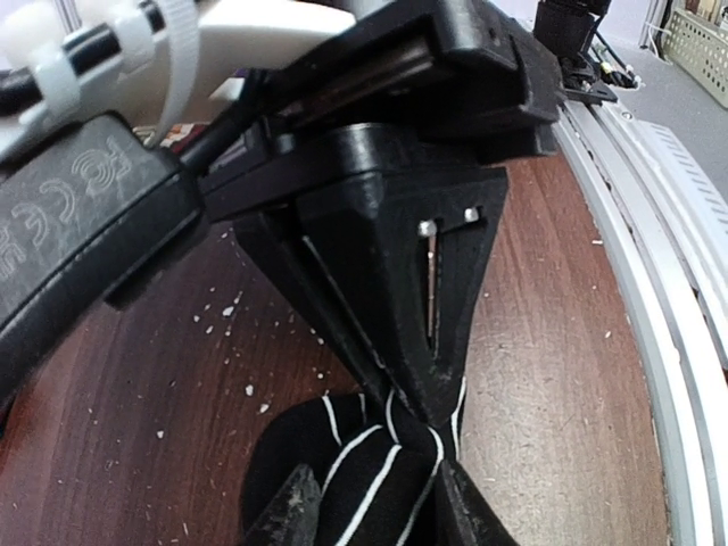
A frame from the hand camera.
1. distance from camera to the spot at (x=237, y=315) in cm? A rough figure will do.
16 centimetres
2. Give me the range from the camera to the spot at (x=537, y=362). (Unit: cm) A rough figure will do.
14 centimetres
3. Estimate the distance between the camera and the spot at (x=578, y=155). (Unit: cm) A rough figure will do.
23 centimetres
